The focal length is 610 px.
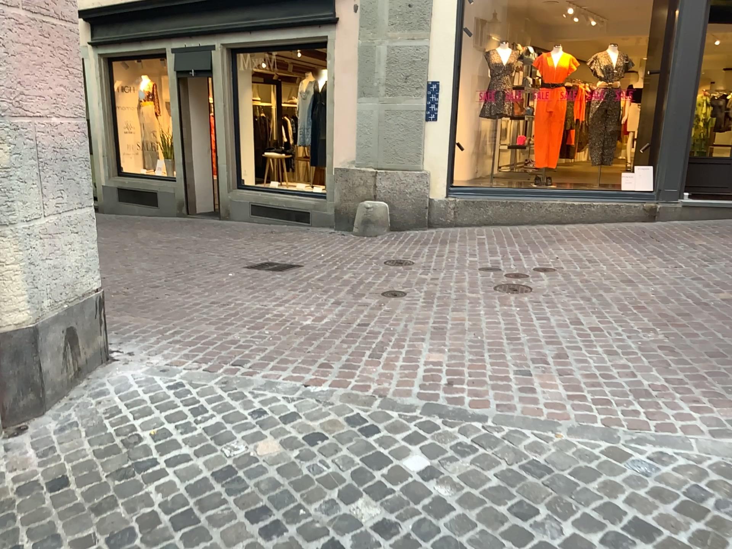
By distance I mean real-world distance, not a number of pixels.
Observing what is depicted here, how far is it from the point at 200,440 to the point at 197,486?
0.31 m

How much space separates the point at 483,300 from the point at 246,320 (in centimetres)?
174

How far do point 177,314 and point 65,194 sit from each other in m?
1.57

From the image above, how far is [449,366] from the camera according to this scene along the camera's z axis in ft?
10.7

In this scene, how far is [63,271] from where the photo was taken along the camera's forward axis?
9.68 feet

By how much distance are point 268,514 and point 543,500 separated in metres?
0.94

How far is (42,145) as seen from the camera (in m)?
2.75

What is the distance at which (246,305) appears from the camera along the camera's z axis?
4531 millimetres

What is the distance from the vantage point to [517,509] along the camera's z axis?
206cm

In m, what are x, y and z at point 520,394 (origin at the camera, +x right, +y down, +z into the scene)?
(0.76, 0.57, 2.88)

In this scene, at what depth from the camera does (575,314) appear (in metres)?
4.11

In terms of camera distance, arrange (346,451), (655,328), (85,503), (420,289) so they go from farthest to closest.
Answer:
(420,289)
(655,328)
(346,451)
(85,503)

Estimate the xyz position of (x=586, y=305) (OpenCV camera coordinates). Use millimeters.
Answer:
(1593, 219, 4305)

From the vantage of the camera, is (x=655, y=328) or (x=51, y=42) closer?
(x=51, y=42)

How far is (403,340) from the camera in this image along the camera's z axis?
370 cm

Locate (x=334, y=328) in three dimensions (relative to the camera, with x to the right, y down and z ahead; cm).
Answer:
(-16, 35, 395)

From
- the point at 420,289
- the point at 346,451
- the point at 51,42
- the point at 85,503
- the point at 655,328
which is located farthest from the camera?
the point at 420,289

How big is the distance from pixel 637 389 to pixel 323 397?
1496 millimetres

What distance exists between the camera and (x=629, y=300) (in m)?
4.40

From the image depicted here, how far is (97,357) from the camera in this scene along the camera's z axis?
3.25m

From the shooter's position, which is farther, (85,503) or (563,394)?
(563,394)

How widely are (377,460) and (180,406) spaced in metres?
1.03

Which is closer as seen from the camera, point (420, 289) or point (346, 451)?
point (346, 451)
